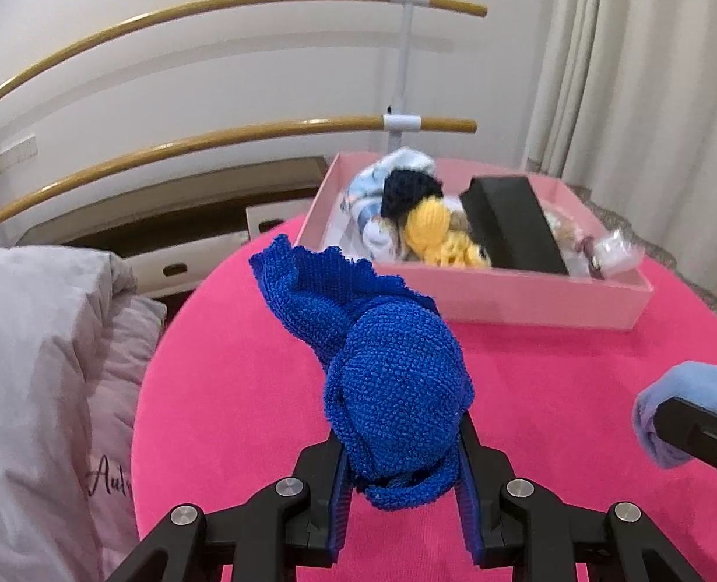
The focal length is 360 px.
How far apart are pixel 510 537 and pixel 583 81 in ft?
4.933

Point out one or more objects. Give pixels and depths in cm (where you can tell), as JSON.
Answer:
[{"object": "grey-white duvet", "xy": [21, 386]}, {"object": "curtain", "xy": [692, 95]}, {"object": "black divider", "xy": [517, 226], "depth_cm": 28.8}, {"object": "pink tabletop", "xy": [546, 386], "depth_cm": 21.7}, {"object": "pink box", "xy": [546, 304], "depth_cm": 25.4}]

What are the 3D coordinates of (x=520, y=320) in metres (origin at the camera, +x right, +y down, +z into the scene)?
(0.125, 0.021, 0.263)

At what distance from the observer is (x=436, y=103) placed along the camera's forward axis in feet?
4.545

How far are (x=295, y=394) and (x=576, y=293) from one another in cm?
22.0

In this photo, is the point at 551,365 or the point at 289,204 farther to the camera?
the point at 289,204

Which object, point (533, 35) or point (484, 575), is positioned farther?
point (533, 35)

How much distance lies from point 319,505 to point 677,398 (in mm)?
137

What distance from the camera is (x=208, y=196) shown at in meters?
1.148

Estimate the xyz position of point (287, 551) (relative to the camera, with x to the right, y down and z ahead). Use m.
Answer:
(-0.017, 0.054, 0.061)

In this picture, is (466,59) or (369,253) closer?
(369,253)

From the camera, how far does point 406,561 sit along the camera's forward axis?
0.452 feet

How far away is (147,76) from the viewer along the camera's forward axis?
1.017 meters

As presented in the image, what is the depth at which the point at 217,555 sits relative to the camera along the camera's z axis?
0.203 ft

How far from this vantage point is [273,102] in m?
1.239

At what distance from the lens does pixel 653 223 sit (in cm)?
89.3

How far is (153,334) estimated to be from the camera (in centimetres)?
57.9

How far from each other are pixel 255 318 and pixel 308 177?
105.0 cm
